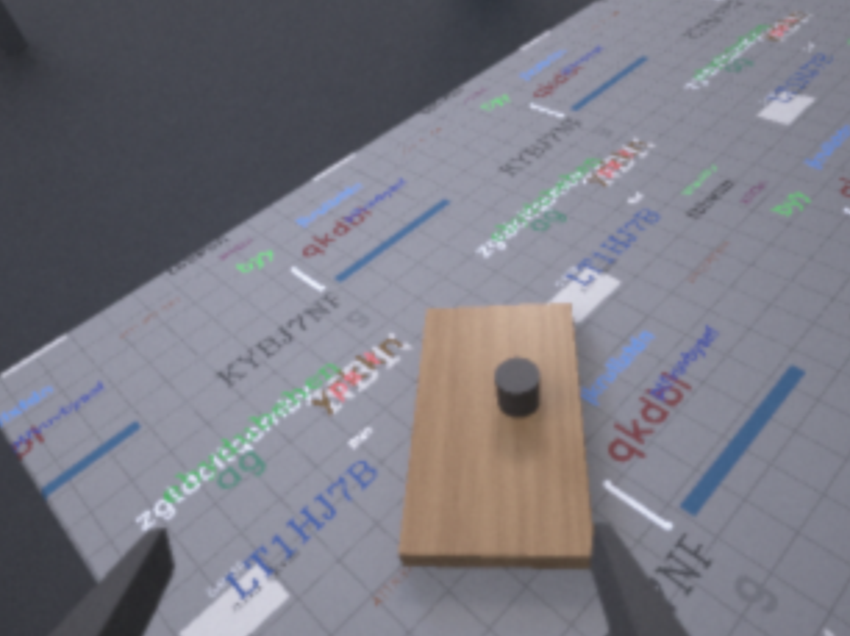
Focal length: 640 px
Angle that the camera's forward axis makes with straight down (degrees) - 45 degrees
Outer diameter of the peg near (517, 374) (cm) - 1.8 cm
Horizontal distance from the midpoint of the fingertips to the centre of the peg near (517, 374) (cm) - 11.6 cm
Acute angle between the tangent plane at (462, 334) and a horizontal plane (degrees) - 0 degrees
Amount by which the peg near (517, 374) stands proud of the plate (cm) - 1.7 cm
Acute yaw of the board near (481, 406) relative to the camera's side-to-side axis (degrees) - 85 degrees
